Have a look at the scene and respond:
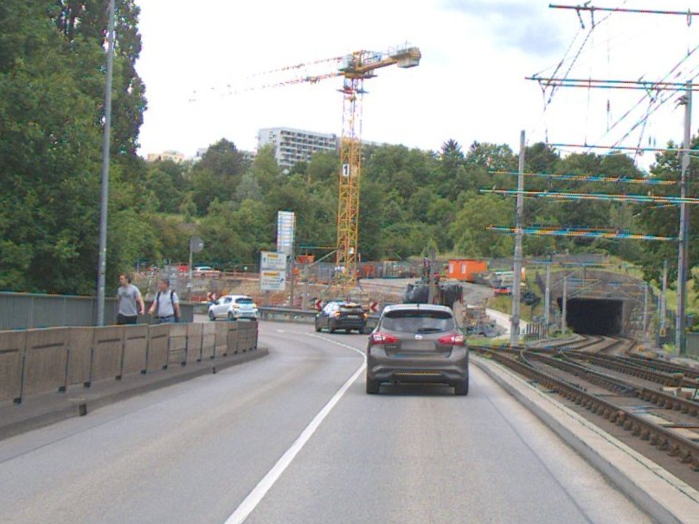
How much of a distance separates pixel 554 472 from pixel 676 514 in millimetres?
3108

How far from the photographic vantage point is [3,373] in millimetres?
15694

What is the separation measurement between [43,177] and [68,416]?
16.1 m

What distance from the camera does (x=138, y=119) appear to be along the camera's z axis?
50.8 meters

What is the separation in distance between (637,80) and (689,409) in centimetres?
2216

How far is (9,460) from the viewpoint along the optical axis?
13.0m

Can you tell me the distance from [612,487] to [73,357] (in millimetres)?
9359

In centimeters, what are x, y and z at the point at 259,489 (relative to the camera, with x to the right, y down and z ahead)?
(-72, 173, 1117)

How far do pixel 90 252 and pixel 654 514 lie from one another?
944 inches

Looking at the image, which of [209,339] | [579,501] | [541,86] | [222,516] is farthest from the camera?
[541,86]

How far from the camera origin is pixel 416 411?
1989 centimetres

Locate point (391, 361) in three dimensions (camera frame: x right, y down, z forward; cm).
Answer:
(69, 157, 2298)

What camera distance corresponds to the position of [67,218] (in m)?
32.2

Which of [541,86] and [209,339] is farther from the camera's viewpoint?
[541,86]

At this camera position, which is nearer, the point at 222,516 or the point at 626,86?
the point at 222,516

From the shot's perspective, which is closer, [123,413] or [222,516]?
[222,516]

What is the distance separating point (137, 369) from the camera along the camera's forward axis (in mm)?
23377

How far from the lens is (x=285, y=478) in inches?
468

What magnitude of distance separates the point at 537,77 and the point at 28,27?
15.9 meters

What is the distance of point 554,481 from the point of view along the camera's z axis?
1205 centimetres

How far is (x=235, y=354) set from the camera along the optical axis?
3664 centimetres

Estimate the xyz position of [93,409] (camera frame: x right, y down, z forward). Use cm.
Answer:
(-335, 185, 1859)

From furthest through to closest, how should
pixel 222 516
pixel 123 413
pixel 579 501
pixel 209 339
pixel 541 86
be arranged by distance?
pixel 541 86 → pixel 209 339 → pixel 123 413 → pixel 579 501 → pixel 222 516
